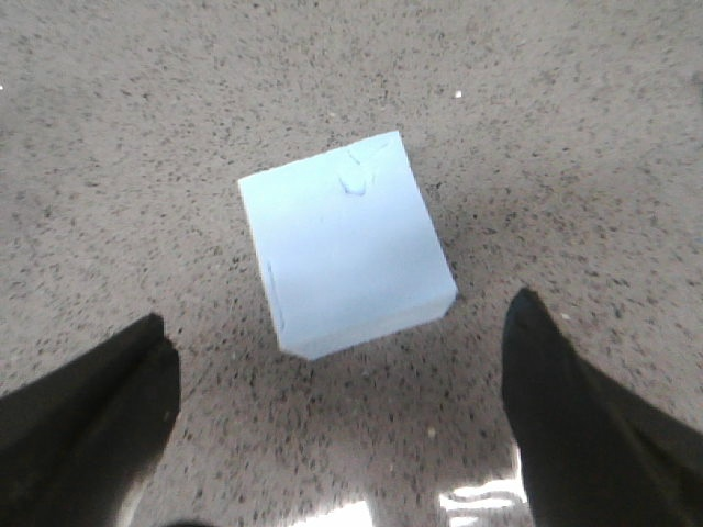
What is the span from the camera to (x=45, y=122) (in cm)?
27.2

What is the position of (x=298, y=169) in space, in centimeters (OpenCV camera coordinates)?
(-1.9, -2.4, 18.7)

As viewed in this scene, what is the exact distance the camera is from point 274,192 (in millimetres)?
186

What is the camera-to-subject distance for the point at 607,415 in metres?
0.078

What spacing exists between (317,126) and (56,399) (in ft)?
0.654

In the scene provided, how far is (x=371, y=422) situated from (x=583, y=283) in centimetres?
10.4

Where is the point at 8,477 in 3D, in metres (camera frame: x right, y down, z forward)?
(-0.040, 0.028, 0.063)

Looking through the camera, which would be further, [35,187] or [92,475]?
[35,187]

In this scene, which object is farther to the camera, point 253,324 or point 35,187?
point 35,187

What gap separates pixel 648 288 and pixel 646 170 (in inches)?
2.06

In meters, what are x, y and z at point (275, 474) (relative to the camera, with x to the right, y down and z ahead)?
(-0.031, 0.094, 0.216)

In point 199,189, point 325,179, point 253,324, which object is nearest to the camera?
point 325,179

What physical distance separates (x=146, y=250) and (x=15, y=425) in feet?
0.615

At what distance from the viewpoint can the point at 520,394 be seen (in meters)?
0.105

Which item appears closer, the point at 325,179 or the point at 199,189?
the point at 325,179

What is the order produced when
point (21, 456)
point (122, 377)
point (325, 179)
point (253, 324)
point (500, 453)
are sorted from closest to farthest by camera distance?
point (21, 456) → point (122, 377) → point (325, 179) → point (500, 453) → point (253, 324)

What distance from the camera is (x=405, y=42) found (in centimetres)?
26.6

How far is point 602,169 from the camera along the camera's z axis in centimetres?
23.8

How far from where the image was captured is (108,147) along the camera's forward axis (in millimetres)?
265

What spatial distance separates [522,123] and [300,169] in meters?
0.117

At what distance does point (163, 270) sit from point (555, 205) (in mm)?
176

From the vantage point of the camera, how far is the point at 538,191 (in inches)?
9.38

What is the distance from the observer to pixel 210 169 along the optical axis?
0.840ft
